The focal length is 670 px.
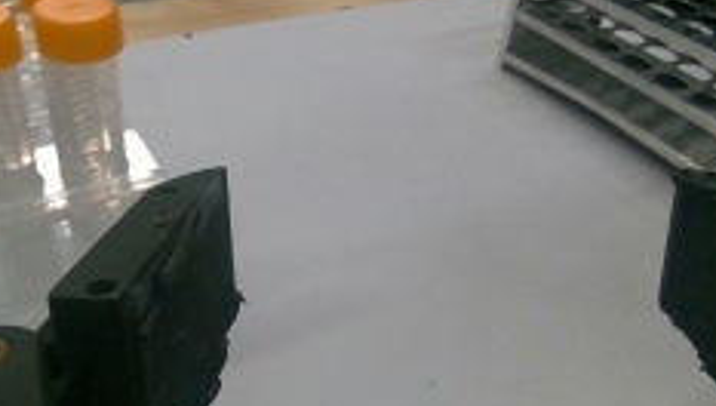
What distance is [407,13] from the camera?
493 mm

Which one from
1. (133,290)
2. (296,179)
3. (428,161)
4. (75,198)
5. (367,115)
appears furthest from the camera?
(367,115)

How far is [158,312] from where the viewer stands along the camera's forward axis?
0.073 metres

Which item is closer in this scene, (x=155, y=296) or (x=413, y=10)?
(x=155, y=296)

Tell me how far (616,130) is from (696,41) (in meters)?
0.079

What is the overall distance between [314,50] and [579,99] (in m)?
0.167

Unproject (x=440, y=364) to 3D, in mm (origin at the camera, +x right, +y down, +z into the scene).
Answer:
(31, 59, 245)

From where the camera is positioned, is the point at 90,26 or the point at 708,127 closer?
the point at 90,26

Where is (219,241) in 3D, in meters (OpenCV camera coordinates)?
(-0.019, 0.005, 0.093)

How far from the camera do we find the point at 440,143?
1.184 ft

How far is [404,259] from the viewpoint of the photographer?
11.26 inches

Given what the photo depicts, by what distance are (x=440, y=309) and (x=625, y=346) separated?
75 mm

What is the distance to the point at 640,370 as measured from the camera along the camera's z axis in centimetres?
25.3

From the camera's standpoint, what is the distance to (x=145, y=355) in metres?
0.070

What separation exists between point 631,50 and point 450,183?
0.144 metres

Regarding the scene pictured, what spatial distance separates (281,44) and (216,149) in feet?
0.397

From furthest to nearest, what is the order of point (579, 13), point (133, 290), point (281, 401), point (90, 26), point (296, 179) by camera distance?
point (579, 13) > point (296, 179) > point (281, 401) > point (90, 26) > point (133, 290)

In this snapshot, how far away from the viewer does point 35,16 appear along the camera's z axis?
0.166 metres

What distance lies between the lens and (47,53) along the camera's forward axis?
0.167 metres

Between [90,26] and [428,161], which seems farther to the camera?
[428,161]

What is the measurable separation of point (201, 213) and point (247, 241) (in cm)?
19.9

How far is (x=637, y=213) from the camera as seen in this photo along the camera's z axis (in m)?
0.332

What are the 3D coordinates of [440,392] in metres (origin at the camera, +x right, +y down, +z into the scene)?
(0.030, 0.067, 0.236)
